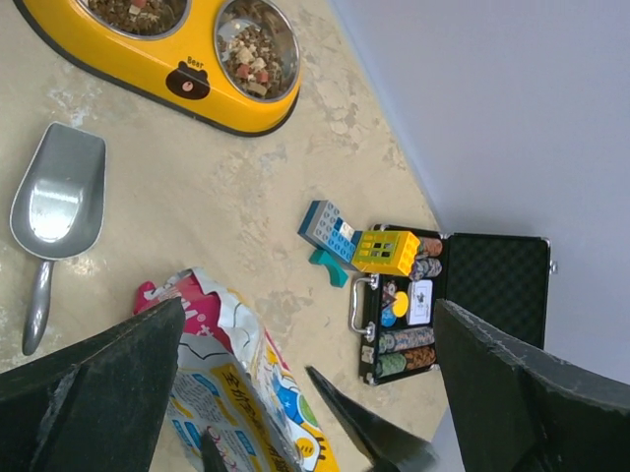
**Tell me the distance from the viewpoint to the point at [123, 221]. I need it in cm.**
51.0

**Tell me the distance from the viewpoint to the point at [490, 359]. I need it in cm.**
9.6

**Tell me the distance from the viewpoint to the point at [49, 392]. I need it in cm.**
7.7

